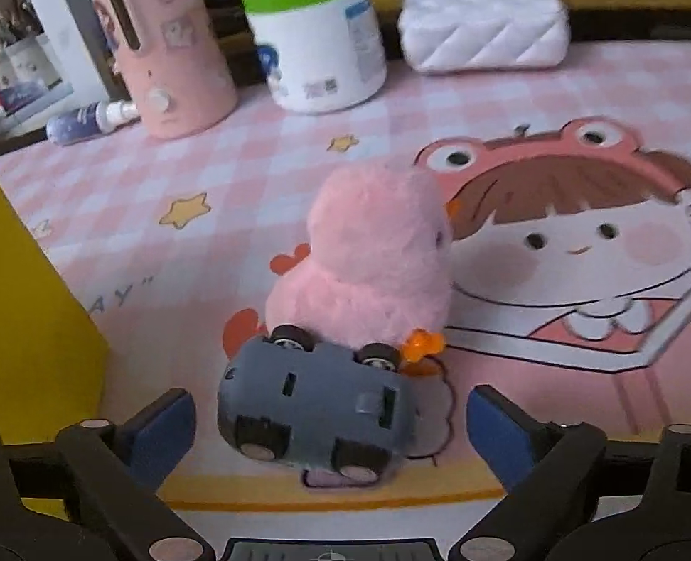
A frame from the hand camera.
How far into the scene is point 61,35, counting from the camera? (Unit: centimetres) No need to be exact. 42 cm.
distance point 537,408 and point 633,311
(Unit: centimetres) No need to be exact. 6 cm.
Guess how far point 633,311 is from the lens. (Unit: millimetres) 199 mm.
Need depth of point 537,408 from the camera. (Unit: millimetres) 181 mm.
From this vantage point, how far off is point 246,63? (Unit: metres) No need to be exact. 0.44 m.
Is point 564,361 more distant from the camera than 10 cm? Yep.
